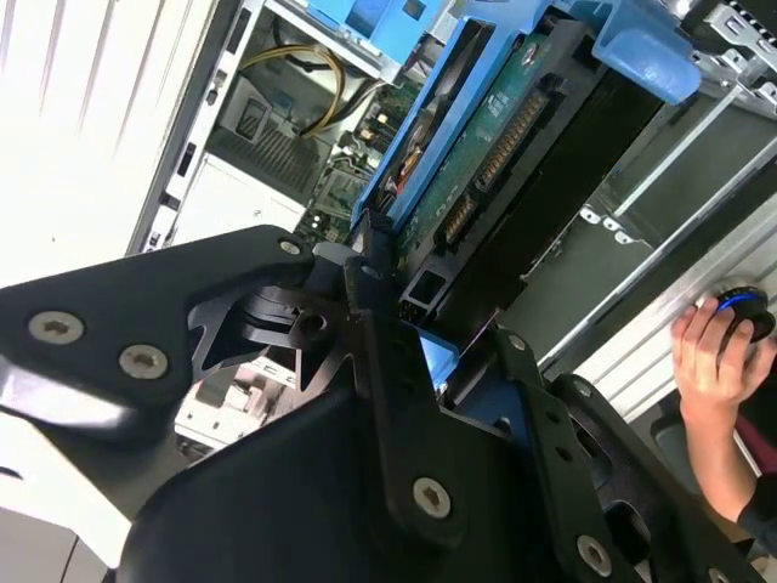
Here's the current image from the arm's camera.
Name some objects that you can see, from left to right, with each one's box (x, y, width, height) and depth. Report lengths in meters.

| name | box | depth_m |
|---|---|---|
| yellow cable | [240, 45, 105, 92] | 0.400 |
| green circuit board | [396, 34, 154, 236] | 0.116 |

